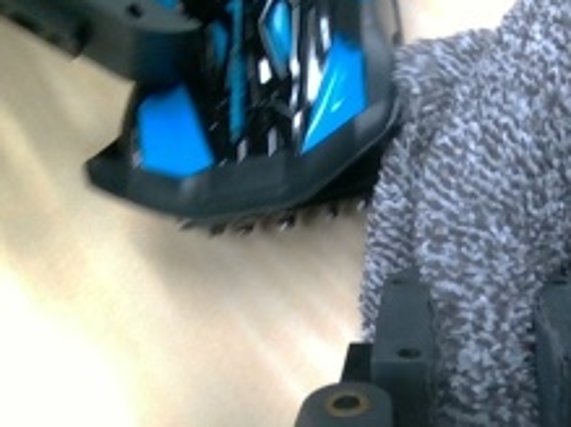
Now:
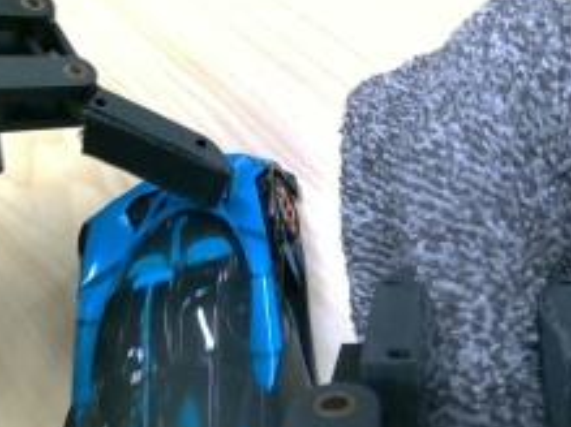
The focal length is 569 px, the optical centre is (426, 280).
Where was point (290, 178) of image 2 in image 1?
out of view
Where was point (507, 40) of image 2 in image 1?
moved
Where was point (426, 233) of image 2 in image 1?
moved
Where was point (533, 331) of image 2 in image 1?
moved
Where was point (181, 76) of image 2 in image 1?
out of view
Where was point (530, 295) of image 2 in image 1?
moved
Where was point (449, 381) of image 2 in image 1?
moved
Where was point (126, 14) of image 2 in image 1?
out of view
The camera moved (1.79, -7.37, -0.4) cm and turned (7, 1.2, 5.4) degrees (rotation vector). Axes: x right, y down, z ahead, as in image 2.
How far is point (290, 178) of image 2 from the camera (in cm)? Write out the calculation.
In image 1: out of view, so can't triangulate
Depth by eye ≈ 20.3 cm
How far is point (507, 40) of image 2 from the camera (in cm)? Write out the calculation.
In image 1: it moved, so can't triangulate
Depth by eye ≈ 8.9 cm
